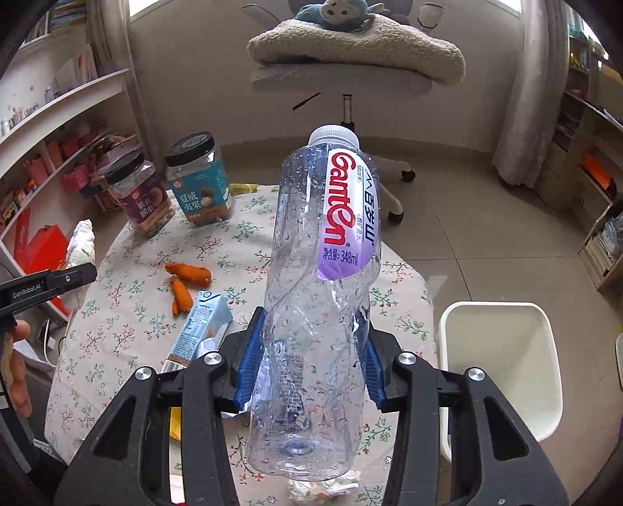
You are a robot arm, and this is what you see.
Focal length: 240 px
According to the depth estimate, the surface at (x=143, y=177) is thirty-six centimetres from the camera.
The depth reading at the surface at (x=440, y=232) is seventy-six centimetres.
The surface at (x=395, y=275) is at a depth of thirty-three centimetres.
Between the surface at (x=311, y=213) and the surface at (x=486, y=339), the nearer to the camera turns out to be the surface at (x=311, y=213).
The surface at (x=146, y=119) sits ninety-two centimetres from the camera.
